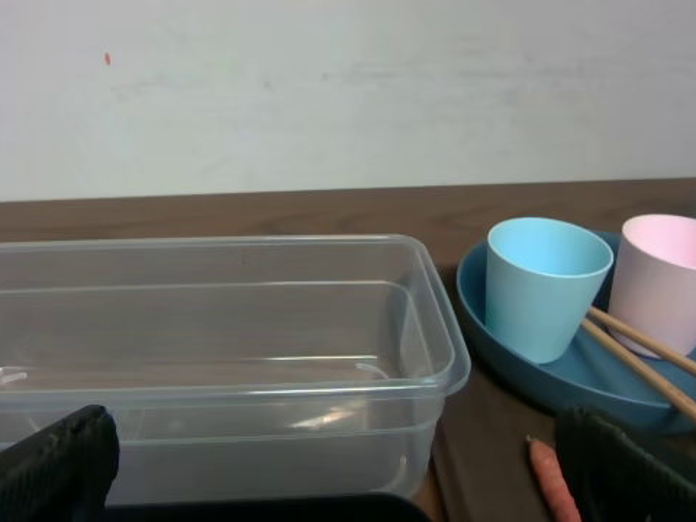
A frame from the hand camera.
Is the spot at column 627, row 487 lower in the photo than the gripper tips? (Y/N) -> Y.
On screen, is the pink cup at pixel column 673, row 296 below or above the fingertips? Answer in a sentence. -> In the image, the pink cup at pixel column 673, row 296 is above the fingertips.
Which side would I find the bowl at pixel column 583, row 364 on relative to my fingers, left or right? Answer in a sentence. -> I'm going with right.
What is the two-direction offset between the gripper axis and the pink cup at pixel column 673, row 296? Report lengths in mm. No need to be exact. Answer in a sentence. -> The in-plane displacement from the gripper axis to the pink cup at pixel column 673, row 296 amounts to 215 millimeters right and 77 millimeters down.
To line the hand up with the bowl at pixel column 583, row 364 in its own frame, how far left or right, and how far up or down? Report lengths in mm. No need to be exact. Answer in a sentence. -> The sideways and vertical offset from the gripper's axis to the bowl at pixel column 583, row 364 is 175 millimeters right and 137 millimeters down.
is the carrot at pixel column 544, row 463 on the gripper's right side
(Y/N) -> Y
